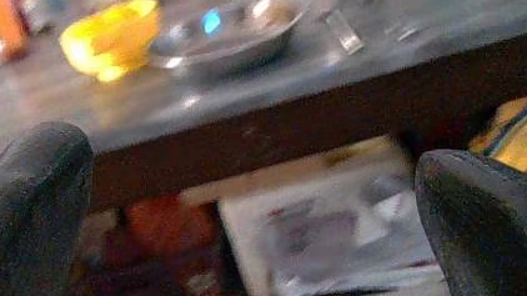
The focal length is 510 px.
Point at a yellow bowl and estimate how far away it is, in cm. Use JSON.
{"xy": [104, 45], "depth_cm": 50.6}
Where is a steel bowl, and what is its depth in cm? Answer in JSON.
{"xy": [232, 50], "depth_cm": 43.6}
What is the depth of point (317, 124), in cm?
46.8
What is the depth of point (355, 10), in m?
0.526
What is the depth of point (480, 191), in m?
0.081
